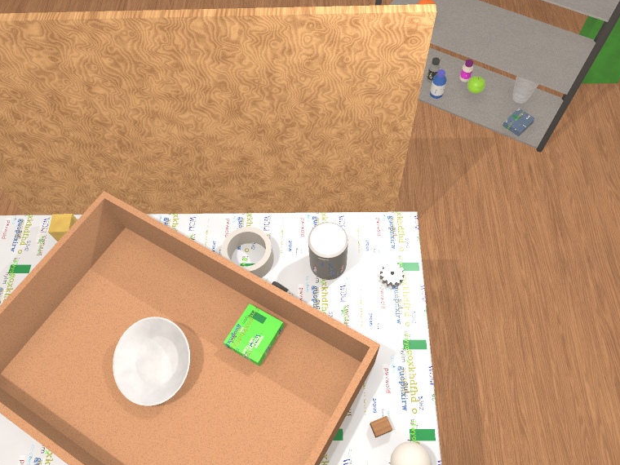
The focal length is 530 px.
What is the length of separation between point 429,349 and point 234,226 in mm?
466

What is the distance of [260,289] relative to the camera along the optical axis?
36.91 inches

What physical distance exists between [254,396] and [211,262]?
25.4 centimetres

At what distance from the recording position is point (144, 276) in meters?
1.066

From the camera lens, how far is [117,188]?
4.870 feet

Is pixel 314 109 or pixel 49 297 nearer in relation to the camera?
pixel 49 297

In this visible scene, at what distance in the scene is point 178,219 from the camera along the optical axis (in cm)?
112.9

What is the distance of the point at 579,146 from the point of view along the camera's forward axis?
2001mm

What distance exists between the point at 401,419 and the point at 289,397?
201 mm

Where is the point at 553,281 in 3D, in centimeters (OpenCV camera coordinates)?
(80.6, 16.4, 174.8)

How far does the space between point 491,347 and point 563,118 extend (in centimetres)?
99.8

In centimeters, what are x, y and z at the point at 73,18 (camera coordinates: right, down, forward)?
(-43.7, -39.5, 97.8)

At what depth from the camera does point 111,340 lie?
1.004m

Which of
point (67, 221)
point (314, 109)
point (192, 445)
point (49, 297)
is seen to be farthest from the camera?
point (314, 109)

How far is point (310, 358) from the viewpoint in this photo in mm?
975

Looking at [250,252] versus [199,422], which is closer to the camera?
[199,422]

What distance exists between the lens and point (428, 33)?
99.7cm
